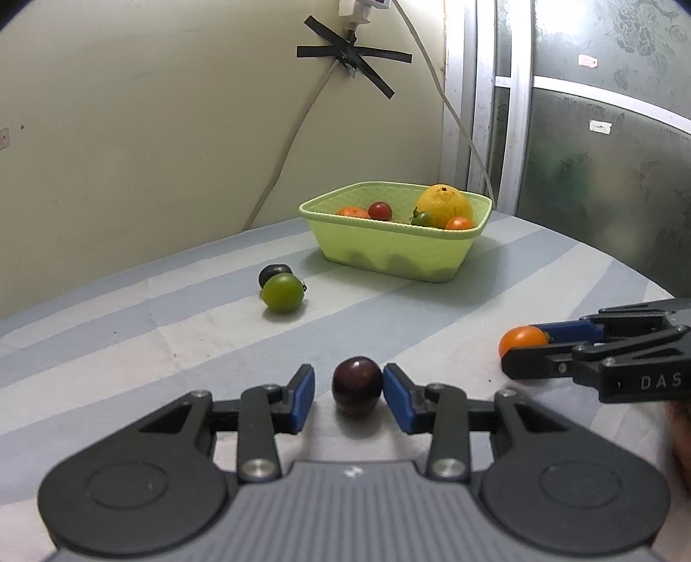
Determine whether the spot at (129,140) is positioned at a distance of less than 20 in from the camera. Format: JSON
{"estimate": true}
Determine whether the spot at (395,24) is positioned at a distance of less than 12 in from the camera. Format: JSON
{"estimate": false}
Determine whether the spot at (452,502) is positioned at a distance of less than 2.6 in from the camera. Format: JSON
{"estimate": true}
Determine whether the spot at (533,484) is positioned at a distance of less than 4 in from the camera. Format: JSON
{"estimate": true}
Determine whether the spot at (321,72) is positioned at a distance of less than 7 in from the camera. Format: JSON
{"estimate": false}
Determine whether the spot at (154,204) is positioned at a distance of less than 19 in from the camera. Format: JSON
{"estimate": true}
